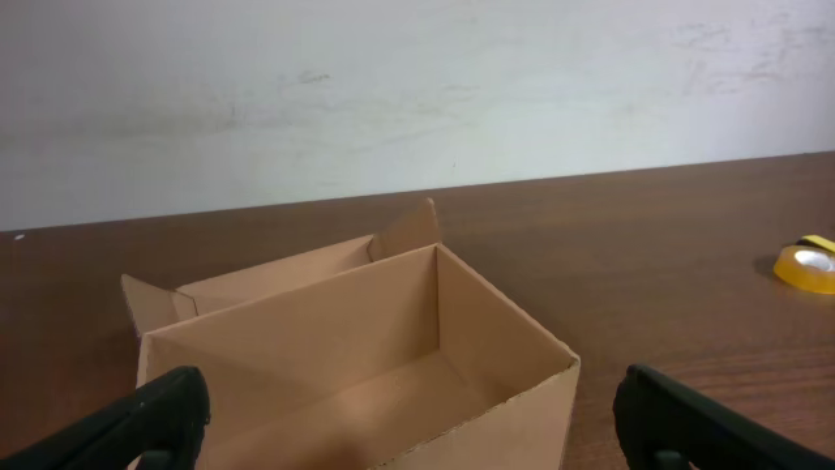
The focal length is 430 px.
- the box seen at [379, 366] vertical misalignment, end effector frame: down 16.2 centimeters
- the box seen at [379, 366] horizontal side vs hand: left
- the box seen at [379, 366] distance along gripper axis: 17.9 centimeters
